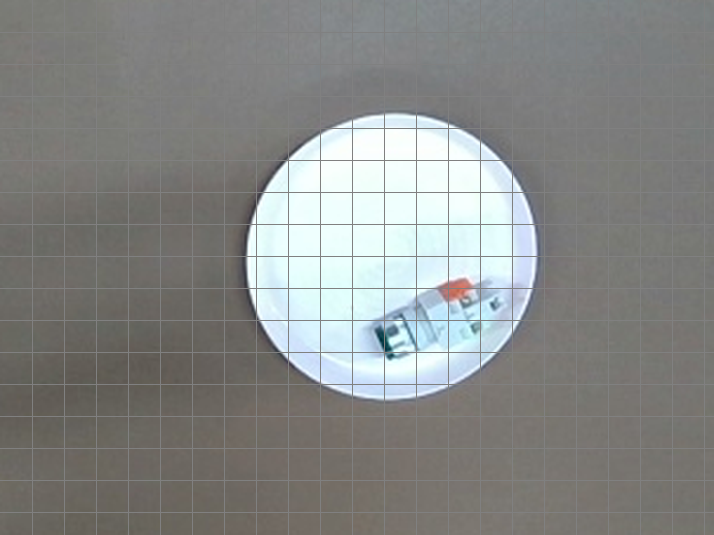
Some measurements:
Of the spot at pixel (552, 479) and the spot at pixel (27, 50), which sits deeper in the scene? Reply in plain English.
the spot at pixel (552, 479)

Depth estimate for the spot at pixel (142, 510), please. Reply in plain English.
It's about 616mm away.

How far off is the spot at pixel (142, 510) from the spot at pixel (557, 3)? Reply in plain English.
Straight line: 429mm.

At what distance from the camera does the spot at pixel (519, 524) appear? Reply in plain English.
Looks like 646mm.

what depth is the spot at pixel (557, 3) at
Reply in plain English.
Somewhere near 575mm.

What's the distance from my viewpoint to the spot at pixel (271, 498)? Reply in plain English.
Roughly 624mm from the viewpoint.

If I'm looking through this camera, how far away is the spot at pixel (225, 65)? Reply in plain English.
Roughly 563mm.

